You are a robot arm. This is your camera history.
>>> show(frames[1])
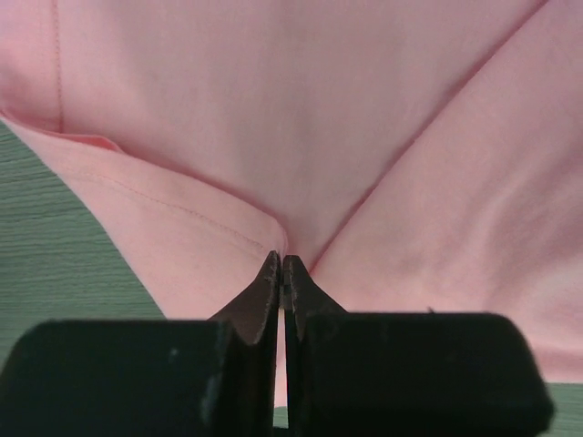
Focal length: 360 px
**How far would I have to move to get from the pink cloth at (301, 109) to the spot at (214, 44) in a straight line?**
3.9 cm or so.

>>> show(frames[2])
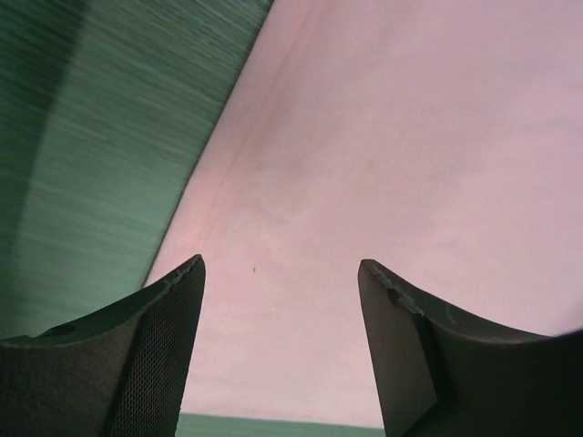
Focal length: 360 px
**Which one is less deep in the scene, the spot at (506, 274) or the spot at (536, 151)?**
The spot at (536, 151) is the nearer one.

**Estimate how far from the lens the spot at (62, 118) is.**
Approximately 16.5 cm.

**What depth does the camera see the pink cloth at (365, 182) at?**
Roughly 22.5 cm from the viewpoint.

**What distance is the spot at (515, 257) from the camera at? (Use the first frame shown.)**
Looks like 13.9 cm.

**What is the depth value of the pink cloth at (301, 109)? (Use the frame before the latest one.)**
About 13.4 cm.

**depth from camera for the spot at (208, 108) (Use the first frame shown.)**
14.1 cm.

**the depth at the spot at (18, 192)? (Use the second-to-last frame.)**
Its depth is about 18.2 cm.

